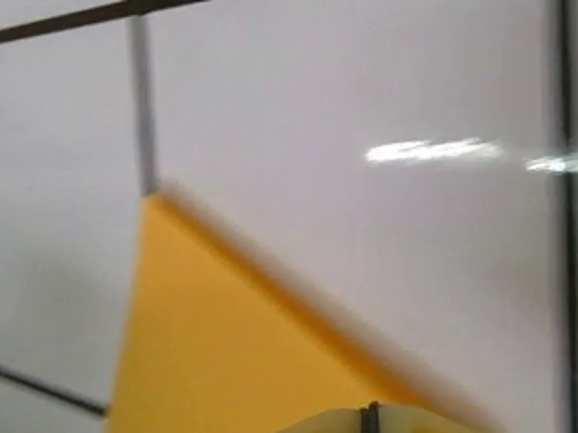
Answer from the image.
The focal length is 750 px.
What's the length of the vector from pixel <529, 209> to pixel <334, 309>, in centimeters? around 4.5 cm
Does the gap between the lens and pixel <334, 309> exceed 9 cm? yep
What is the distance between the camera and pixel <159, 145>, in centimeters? around 16.9 cm
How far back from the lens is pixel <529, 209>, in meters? around 0.109 m
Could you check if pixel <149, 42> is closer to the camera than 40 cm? yep
